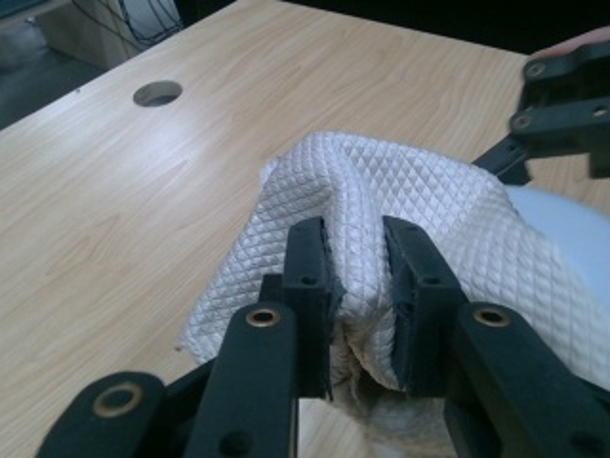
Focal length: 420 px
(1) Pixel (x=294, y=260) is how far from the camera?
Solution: 8.4 cm.
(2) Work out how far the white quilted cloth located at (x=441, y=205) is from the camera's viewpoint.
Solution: 10.3 cm.
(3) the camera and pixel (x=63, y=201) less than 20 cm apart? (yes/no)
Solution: No.
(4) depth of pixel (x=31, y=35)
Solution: 182.5 cm.
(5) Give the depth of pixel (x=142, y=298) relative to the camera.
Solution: 26.3 cm.
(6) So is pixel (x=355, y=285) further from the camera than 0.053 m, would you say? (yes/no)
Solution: Yes.
